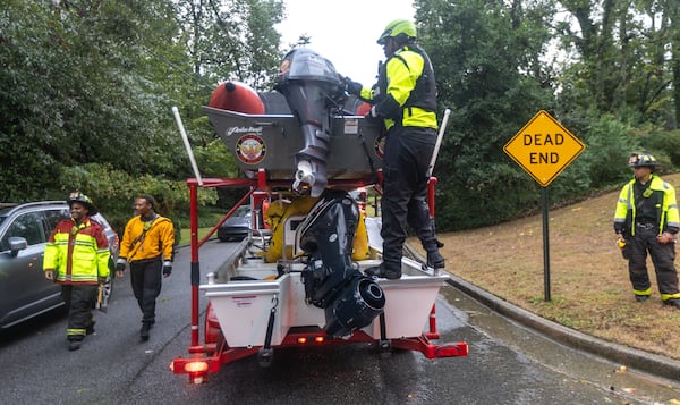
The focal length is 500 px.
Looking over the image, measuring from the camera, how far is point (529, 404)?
4.02m

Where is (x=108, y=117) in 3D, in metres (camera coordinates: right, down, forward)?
(-5.06, -1.85, 10.81)

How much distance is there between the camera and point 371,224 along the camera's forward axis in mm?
6977

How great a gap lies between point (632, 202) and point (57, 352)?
720 centimetres

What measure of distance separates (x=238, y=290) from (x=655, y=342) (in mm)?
4264

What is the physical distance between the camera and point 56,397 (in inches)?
167

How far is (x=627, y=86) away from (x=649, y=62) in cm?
158

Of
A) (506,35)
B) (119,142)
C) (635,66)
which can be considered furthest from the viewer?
(635,66)

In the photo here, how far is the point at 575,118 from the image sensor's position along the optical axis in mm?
17391

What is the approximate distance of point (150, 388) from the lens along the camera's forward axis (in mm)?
4410

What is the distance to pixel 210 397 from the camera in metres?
4.18

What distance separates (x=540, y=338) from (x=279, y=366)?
3114 millimetres

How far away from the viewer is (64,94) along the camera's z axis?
9609 mm

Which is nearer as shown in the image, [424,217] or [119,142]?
[424,217]

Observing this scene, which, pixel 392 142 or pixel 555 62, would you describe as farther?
pixel 555 62

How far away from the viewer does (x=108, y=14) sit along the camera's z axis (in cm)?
1055

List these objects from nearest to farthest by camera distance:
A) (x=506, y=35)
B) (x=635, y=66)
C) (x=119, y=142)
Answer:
(x=119, y=142) → (x=506, y=35) → (x=635, y=66)

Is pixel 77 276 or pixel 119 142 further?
pixel 119 142

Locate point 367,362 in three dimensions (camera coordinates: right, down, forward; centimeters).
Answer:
(28, 162, 502)

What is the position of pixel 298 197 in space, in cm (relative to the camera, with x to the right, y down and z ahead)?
(-41, -4, 489)

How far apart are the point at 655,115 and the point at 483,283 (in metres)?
33.0

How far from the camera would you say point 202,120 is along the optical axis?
66.6 ft

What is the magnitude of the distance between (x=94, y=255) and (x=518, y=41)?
49.6 ft
